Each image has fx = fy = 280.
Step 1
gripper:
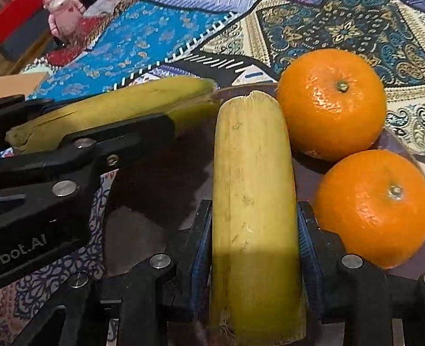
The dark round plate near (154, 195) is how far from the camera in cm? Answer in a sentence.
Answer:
Seen from the camera, the dark round plate near (154, 195) lies at a depth of 16.5 cm.
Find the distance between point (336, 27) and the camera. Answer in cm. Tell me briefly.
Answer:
The distance between the lens and point (336, 27) is 21.7 cm.
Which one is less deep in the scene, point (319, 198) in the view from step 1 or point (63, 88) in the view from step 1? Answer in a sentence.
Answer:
Out of point (319, 198) in the view from step 1 and point (63, 88) in the view from step 1, closest to the camera is point (319, 198) in the view from step 1.
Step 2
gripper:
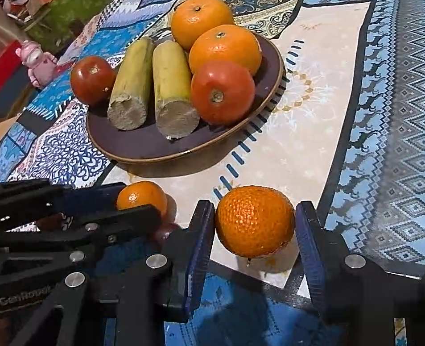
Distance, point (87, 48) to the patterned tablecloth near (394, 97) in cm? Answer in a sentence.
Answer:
As the crow flies, point (87, 48) to the patterned tablecloth near (394, 97) is 60.3 cm.
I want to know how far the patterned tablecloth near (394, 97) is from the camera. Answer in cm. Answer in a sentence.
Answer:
From the viewpoint of this photo, the patterned tablecloth near (394, 97) is 15.4 cm away.
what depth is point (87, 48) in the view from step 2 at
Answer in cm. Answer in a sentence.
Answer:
The camera is separated from point (87, 48) in the view from step 2 by 53.2 cm.
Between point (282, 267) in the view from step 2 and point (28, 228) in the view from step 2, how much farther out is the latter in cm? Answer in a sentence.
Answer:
The extra depth of point (28, 228) in the view from step 2 over point (282, 267) in the view from step 2 is 7.5 cm.
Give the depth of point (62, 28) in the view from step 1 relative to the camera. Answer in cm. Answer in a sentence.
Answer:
Along the camera's viewing axis, point (62, 28) in the view from step 1 is 72.5 cm out.
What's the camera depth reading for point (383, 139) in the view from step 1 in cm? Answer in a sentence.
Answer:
The depth at point (383, 139) in the view from step 1 is 14.8 cm.
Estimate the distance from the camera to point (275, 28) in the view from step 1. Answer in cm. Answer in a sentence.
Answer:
The photo places point (275, 28) in the view from step 1 at a depth of 23.2 cm.
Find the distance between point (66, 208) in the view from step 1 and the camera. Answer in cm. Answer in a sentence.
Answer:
Point (66, 208) in the view from step 1 lies at roughly 5.9 cm from the camera.
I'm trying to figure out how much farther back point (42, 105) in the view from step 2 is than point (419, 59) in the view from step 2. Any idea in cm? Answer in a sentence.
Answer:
Point (42, 105) in the view from step 2 is more remote from the camera than point (419, 59) in the view from step 2 by 23.0 cm.
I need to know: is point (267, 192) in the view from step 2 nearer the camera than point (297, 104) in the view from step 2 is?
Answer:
Yes.
